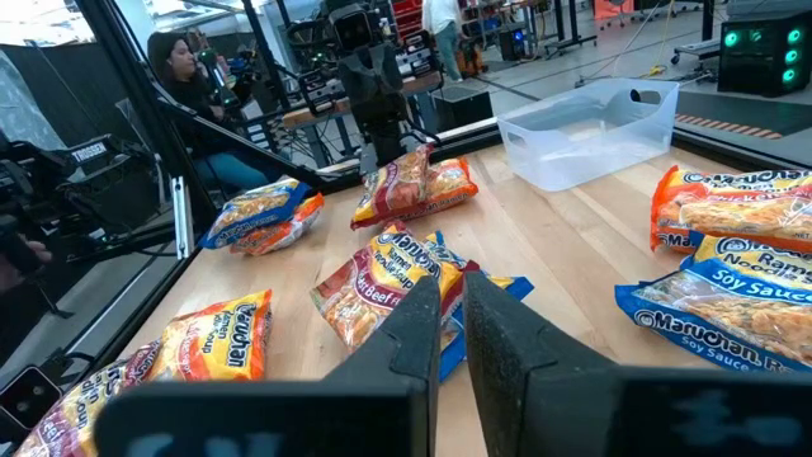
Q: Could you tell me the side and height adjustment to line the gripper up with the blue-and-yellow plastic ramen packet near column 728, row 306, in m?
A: 0.188 to the right; 0.078 down
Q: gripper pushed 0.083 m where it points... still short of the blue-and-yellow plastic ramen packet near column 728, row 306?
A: Yep
